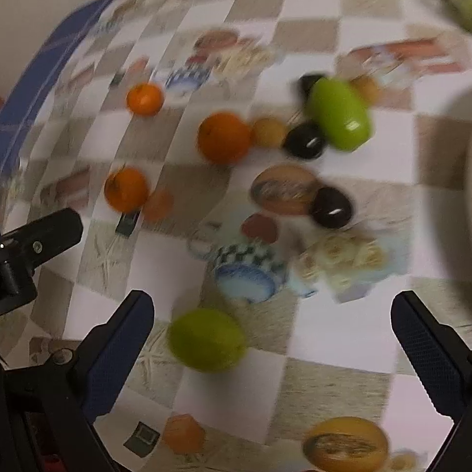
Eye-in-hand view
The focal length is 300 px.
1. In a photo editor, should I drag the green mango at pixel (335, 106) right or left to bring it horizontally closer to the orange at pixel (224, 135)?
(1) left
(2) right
1
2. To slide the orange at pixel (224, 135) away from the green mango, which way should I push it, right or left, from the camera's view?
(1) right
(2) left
2
